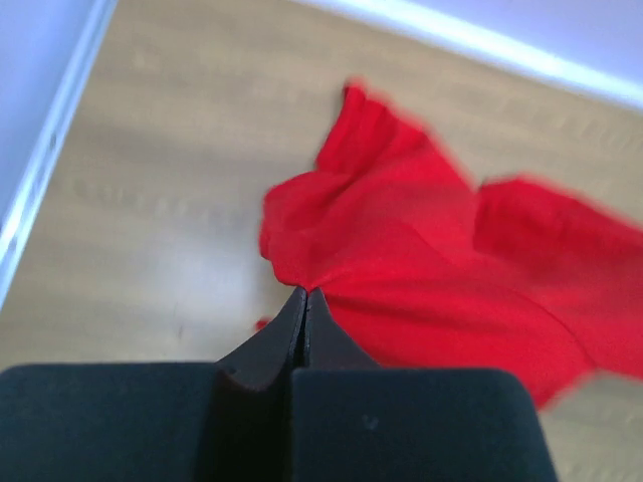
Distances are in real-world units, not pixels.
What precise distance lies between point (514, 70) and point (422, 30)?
0.471ft

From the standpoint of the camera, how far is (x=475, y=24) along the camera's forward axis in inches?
21.12

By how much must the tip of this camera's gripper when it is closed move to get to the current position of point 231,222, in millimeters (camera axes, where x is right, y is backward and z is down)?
(-97, -291, -45)

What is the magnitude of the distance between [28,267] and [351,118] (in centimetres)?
38.7

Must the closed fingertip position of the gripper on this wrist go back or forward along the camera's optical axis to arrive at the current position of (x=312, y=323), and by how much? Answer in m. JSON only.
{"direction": "back", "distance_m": 0.045}

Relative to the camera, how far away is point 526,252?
482 millimetres

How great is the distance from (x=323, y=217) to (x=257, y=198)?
0.08m

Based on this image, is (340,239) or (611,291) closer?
(340,239)

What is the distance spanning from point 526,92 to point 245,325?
0.49 m

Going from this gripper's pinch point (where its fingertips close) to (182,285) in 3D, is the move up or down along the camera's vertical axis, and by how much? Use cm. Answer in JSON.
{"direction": "down", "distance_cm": 2.4}

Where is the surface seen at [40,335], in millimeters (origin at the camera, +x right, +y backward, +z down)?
(-282, -387, 90)

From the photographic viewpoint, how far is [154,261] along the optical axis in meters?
0.42

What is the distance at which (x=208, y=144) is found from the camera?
1.479ft

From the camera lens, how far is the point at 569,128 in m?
0.55

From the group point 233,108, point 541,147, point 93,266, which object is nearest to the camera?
point 93,266

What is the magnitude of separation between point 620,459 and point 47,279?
0.69 m

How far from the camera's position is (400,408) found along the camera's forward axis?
0.03m

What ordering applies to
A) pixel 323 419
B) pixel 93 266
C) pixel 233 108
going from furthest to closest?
pixel 233 108
pixel 93 266
pixel 323 419

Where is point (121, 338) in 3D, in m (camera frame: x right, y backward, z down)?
(-0.208, -0.399, 0.095)

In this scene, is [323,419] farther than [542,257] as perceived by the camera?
No

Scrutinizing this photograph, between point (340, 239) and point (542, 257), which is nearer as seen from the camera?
point (340, 239)

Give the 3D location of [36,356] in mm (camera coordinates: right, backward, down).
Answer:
(-283, -383, 109)

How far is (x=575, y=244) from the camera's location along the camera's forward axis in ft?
1.61

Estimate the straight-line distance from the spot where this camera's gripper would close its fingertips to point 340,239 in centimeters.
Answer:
28.1

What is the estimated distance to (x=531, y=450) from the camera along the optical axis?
0.097 ft

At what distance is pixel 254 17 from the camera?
1.605 ft

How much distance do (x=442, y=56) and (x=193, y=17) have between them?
32.6cm
